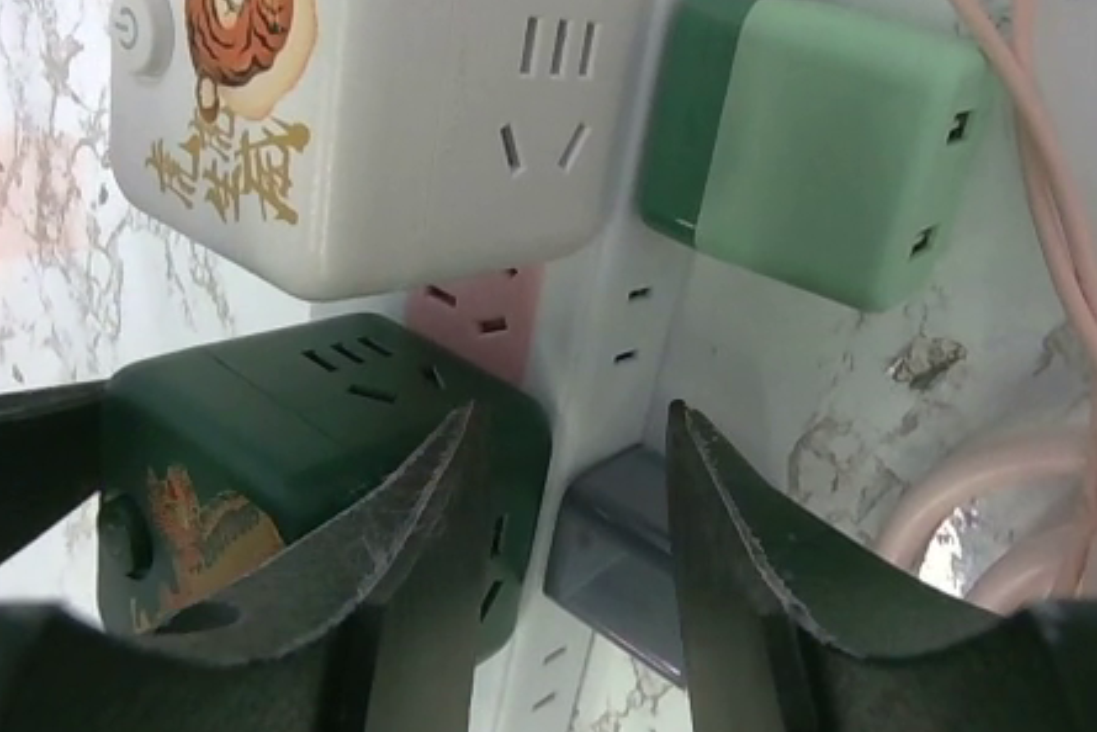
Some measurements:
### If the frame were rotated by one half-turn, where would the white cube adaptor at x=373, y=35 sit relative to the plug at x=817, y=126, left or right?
right

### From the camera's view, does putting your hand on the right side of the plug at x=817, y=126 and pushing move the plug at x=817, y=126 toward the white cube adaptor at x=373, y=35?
yes

